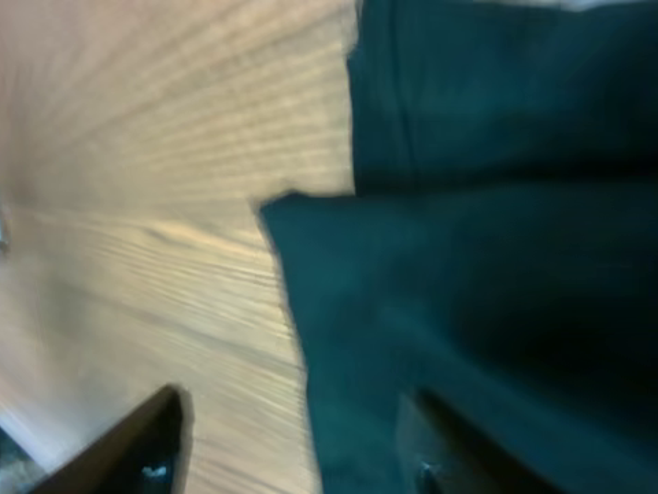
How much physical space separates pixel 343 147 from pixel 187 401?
240 millimetres

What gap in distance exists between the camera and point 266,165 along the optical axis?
0.709 feet

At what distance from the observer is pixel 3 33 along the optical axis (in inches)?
13.18

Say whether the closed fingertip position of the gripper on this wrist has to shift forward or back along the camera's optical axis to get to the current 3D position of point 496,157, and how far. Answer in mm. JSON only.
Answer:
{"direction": "forward", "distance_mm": 30}

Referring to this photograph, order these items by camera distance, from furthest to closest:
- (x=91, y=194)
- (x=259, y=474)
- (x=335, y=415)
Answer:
1. (x=91, y=194)
2. (x=259, y=474)
3. (x=335, y=415)

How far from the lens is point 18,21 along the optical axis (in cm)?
31.5

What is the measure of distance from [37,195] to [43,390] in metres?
0.297

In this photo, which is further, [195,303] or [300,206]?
[195,303]

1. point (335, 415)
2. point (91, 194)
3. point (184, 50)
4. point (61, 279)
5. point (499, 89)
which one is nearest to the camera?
point (499, 89)

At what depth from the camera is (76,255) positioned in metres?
0.370

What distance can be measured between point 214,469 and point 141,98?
0.272 m

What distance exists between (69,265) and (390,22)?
1.197ft

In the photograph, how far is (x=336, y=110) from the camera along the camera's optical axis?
18.6cm

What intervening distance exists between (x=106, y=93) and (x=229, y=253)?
13.7 centimetres

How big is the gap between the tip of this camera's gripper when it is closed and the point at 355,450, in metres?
0.083

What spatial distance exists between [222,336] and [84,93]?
191mm

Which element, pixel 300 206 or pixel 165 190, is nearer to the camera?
pixel 300 206

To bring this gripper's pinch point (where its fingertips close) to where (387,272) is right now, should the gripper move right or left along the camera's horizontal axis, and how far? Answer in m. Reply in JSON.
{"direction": "right", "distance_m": 0.024}

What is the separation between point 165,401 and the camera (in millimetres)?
81

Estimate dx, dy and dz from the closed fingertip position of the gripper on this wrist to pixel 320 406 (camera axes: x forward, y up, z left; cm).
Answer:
(7.2, -2.5, -0.4)

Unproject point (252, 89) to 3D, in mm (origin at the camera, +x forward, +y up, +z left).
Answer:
(207, 74, 36)

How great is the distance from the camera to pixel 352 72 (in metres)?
0.173

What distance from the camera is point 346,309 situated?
0.460 ft

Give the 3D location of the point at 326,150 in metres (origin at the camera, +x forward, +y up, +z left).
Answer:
(0.194, 0.042, 0.001)

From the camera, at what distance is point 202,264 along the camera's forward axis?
0.883ft

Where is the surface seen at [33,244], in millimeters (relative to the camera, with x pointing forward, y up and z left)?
(420, 2, 295)

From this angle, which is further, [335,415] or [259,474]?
[259,474]
